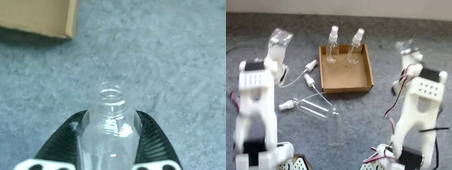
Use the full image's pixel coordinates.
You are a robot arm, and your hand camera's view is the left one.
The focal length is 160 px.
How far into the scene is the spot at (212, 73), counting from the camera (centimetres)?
23.0 centimetres

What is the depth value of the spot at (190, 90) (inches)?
9.1 inches

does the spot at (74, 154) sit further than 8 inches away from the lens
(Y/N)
N

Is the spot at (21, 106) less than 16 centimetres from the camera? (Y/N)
N

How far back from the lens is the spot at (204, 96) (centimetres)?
23.6 centimetres

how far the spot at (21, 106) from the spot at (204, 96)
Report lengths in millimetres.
257 millimetres

